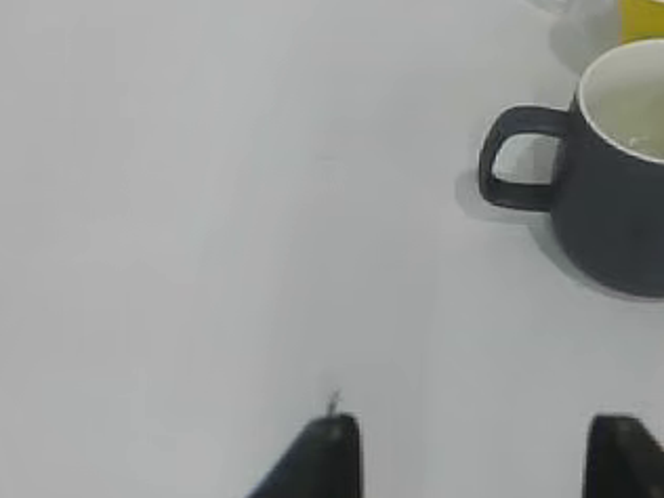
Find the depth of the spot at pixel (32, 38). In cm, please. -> 58.2 cm
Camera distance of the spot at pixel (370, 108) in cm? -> 53.2 cm
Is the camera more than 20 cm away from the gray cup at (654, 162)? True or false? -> true
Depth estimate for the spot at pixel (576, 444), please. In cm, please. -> 38.9 cm
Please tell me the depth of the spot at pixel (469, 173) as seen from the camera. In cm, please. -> 49.3 cm
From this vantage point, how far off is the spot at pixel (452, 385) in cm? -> 41.2 cm
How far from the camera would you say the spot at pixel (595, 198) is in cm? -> 40.7 cm
